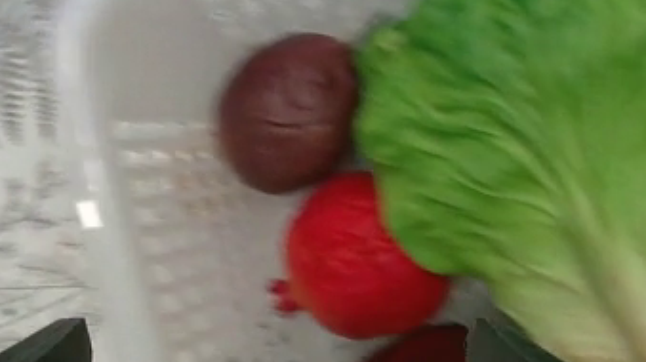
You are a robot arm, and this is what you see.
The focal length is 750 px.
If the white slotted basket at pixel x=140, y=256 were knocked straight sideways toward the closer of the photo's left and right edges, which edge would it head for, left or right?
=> left
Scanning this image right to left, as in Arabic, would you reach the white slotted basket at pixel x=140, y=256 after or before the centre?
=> after
